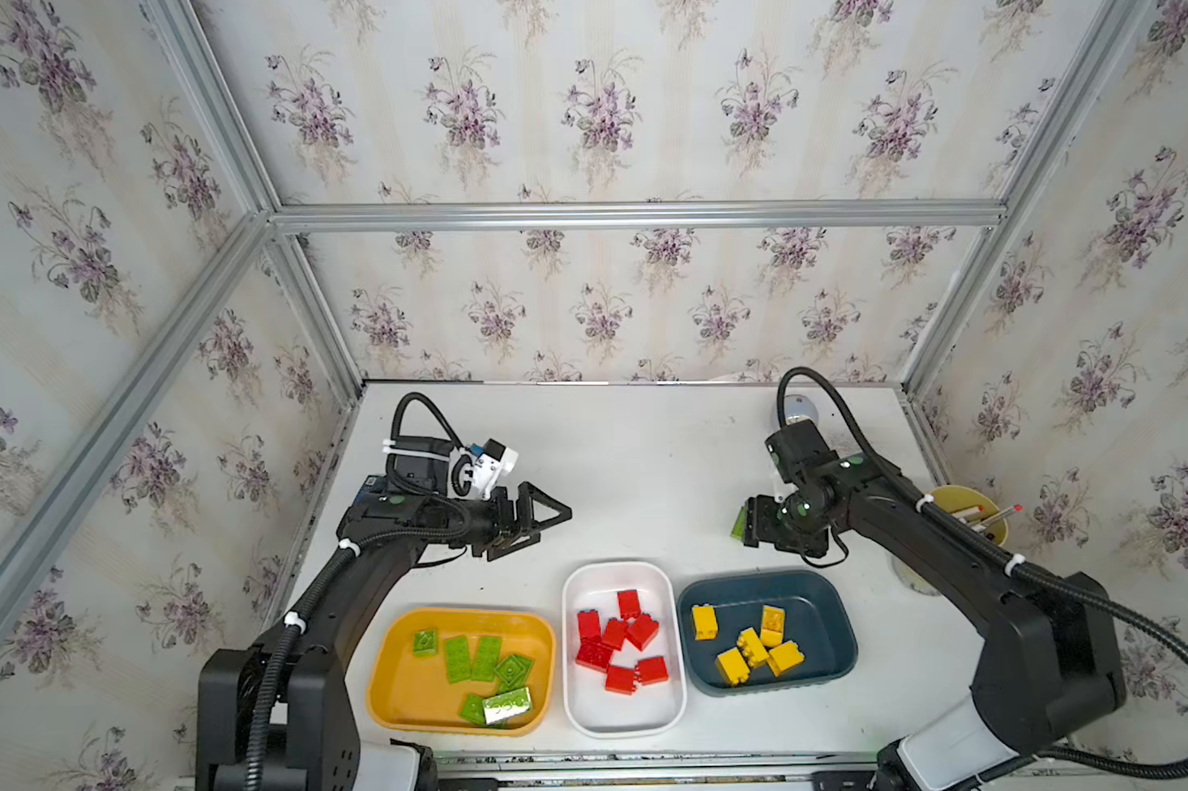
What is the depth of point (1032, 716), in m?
0.444
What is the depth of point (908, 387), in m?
1.281
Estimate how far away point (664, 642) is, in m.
0.884
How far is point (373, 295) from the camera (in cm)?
114.9
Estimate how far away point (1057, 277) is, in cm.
91.0
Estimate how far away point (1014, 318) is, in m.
1.017
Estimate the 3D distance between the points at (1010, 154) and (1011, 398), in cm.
39.4
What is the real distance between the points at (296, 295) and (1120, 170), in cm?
127.6
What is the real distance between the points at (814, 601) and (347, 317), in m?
1.006
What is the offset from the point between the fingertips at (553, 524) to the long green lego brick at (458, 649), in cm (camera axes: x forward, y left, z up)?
5.9, 14.5, -19.2
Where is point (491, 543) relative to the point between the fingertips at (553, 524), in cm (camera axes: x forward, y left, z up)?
-8.0, 6.7, -1.3
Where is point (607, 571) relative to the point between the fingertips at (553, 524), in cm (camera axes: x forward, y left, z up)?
9.7, -7.2, -8.6
